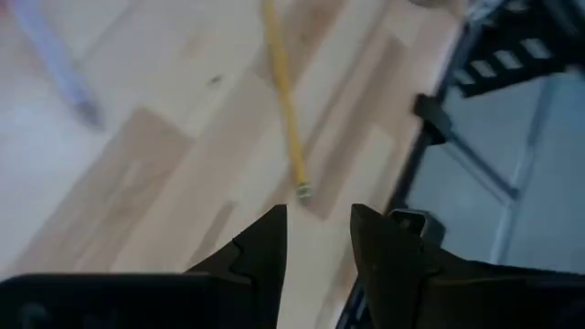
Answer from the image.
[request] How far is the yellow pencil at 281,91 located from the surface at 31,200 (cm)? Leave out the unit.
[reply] 19.4
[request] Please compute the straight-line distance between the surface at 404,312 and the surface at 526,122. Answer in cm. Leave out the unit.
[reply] 207.5
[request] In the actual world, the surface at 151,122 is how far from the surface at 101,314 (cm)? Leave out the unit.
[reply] 20.5
